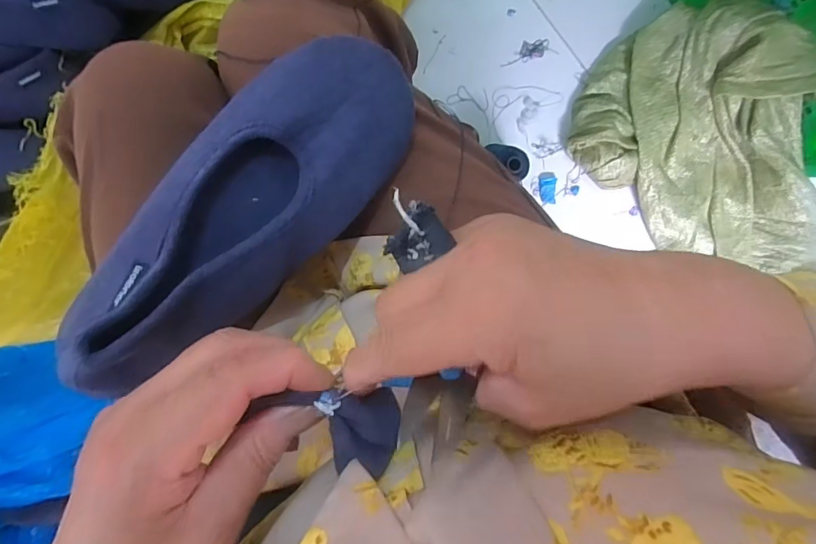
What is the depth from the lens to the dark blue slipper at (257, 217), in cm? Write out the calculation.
Opposite edges: (394, 55), (66, 383)
Real size across the line of sight ≈ 26.4 cm
Size in the image = √((394 - 66)² + (383 - 55)²) = 464 px
Focal length ≈ 480 px
Depth = focal length × real size / size in the image = 480 × 26.4 / 464 = 27.3 cm
